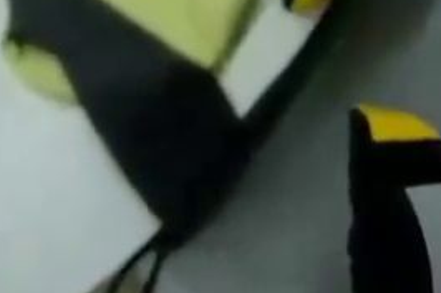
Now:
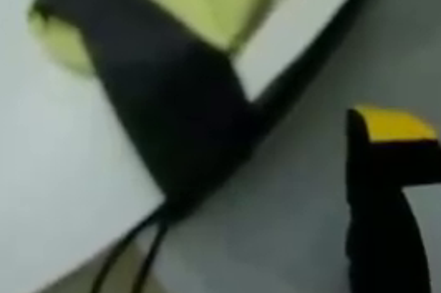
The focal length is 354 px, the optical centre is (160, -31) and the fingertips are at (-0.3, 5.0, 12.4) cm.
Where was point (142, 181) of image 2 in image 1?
[136, 208]
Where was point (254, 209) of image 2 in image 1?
[253, 228]
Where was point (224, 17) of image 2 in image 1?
[205, 34]
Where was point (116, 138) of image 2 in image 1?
[105, 166]
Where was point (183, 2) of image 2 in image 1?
[160, 20]
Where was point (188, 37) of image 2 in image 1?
[169, 56]
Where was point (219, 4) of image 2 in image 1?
[198, 20]
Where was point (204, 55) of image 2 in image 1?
[188, 75]
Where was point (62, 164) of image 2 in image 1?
[51, 196]
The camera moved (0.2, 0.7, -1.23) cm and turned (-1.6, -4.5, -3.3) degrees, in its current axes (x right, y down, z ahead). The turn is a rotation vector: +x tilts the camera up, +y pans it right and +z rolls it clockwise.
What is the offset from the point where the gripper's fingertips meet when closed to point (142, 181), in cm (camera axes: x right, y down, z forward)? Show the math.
Match in image 1: (136, 208)
Lens distortion: too large to triangulate
Depth: about 22.2 cm
Right of the camera: about -1.3 cm
Down from the camera: about 15.3 cm
Offset = (right, down, depth) - fingertips = (-1.3, 15.3, 22.2) - (-0.3, 5.0, 12.4) = (-1.0, 10.3, 9.8) cm
Is that point where the fingertips would close? no
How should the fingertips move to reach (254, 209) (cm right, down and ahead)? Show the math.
Match in image 1: (253, 228)
Lens distortion: too large to triangulate
Depth: about 20.7 cm
Right of the camera: about 6.8 cm
Down from the camera: about 17.5 cm
Offset = (right, down, depth) - fingertips = (6.8, 17.5, 20.7) - (-0.3, 5.0, 12.4) = (7.1, 12.5, 8.3) cm
Is that point where the fingertips would close? no
